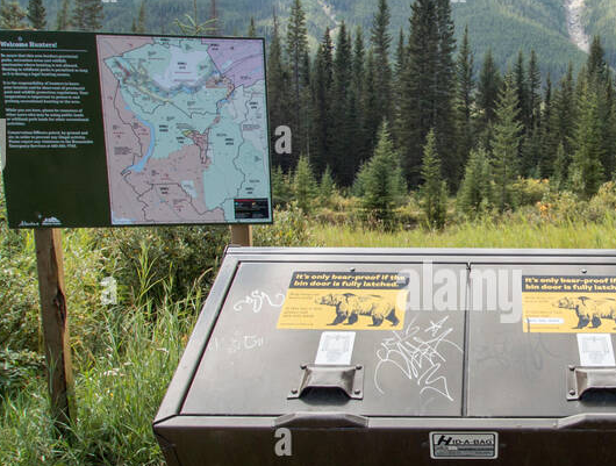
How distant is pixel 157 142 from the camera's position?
16.6ft

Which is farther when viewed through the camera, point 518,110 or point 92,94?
point 518,110

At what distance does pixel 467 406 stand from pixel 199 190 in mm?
3159

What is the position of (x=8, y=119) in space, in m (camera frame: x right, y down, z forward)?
(-1.67, -0.62, 4.99)

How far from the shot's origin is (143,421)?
5318 millimetres

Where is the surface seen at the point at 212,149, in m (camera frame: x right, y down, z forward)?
(-0.56, -0.50, 5.15)

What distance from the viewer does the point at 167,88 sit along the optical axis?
5101mm

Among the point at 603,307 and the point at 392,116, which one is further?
the point at 392,116

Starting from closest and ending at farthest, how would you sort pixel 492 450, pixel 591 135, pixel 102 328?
pixel 492 450, pixel 102 328, pixel 591 135

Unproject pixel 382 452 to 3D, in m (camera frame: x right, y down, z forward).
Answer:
(0.22, 0.66, 2.25)

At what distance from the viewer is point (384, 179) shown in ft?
123

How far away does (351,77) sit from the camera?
244ft

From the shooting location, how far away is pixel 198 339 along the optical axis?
8.65 feet

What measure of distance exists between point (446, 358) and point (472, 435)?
306 mm

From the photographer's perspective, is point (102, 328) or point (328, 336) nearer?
point (328, 336)

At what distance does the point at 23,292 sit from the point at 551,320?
5.09m

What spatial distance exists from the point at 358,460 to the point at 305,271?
2.58ft

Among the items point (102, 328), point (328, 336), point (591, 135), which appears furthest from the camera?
point (591, 135)

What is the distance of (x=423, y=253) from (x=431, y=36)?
2614 inches

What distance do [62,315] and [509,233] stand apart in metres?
7.00

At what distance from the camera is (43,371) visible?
6.22 metres

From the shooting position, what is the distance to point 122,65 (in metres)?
5.05

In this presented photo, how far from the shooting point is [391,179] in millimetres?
41166
